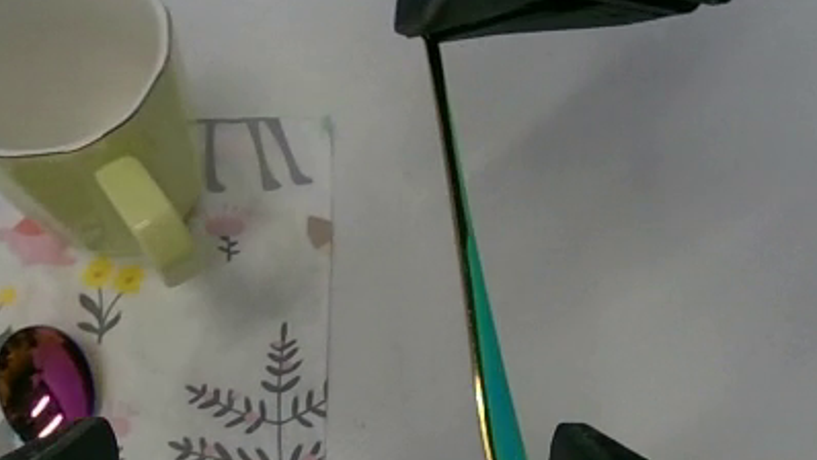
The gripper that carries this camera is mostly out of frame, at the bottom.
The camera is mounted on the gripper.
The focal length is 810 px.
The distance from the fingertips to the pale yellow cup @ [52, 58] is 21.3cm.
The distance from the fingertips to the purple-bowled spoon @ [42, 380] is 20.1cm.
